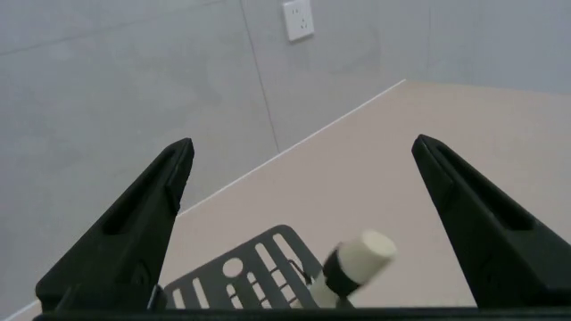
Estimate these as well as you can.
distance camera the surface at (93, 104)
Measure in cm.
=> The surface at (93, 104) sits about 51.7 centimetres away.
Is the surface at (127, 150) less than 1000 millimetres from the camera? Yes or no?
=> yes
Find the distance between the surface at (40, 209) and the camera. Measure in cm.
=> It's about 51.6 centimetres away.
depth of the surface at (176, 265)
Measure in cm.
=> About 54.4 centimetres.
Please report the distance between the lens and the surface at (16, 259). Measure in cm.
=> 51.7 centimetres.
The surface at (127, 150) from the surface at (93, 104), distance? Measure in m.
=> That's roughly 0.104 metres.
